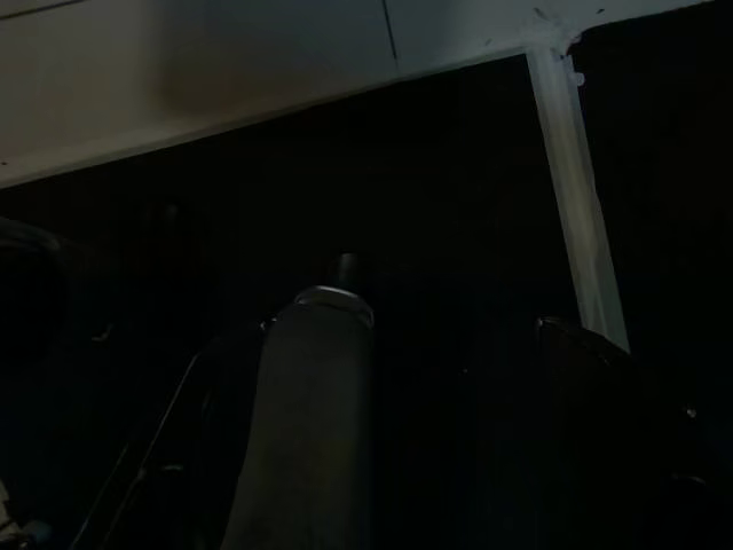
Find the distance between the spot at pixel (x=584, y=211) and the camera.
[a] 158.0 cm [b] 82.4 cm [c] 43.0 cm
-> c
Guess how far the spot at pixel (x=613, y=283) is from the lens.
[a] 43.1 cm [b] 166.5 cm [c] 327.3 cm [d] 84.7 cm
-> a
the spot at pixel (x=411, y=62) vs the spot at pixel (x=120, y=499), which is further away
[a] the spot at pixel (x=411, y=62) [b] the spot at pixel (x=120, y=499)
-> a
How far do you reckon the spot at pixel (x=613, y=283) is from the spot at pixel (x=556, y=261)?
[a] 2.6 cm [b] 5.4 cm
-> b
How far off is the spot at pixel (x=120, y=499) from the spot at pixel (x=411, y=62)?
[a] 29.7 cm [b] 60.3 cm [c] 42.3 cm
-> c
In this picture, how far from the camera is the spot at pixel (x=561, y=41)?
[a] 15.3 cm [b] 63.9 cm [c] 39.7 cm [d] 24.7 cm
-> c
Depth to the spot at pixel (x=569, y=152), please.
[a] 42.2 cm [b] 89.9 cm [c] 191.6 cm [d] 19.8 cm
-> a
